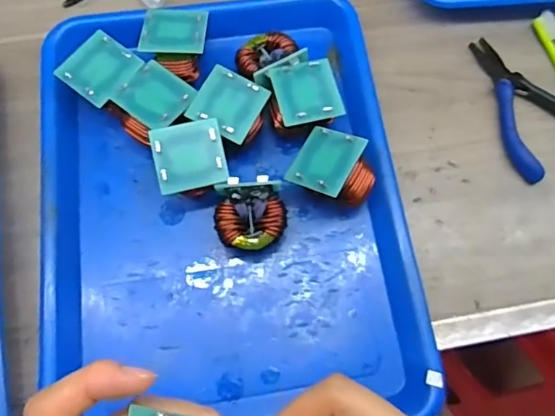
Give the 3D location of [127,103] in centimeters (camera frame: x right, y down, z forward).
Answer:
(-10.6, -7.4, 36.7)

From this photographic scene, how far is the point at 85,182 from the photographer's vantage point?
0.389 metres

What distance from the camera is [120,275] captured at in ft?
1.230

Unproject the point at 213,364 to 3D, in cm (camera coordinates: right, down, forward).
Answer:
(-4.2, 10.5, 35.8)

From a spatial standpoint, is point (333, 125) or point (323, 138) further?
point (333, 125)

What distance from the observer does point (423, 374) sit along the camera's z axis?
33.3 centimetres

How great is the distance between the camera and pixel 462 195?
396 mm

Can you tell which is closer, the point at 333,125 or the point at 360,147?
the point at 360,147

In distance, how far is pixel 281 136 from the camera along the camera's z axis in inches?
16.12

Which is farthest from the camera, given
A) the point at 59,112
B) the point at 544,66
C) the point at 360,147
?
the point at 544,66

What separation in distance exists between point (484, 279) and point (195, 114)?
23.7 centimetres

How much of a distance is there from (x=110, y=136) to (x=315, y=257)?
7.19 inches

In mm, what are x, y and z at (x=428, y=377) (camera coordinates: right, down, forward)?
(95, 105, 330)

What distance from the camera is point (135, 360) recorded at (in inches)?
14.03

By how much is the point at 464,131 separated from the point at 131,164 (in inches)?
10.42

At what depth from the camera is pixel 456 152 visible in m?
0.409

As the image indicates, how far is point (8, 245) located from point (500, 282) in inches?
13.93

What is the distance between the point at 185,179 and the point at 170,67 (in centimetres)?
9.6

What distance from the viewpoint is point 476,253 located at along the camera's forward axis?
381 millimetres

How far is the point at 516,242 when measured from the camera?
38.3 centimetres

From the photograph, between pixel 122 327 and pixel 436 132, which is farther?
pixel 436 132

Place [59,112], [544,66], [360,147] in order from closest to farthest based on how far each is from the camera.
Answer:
[360,147], [59,112], [544,66]

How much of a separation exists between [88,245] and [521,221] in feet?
1.049
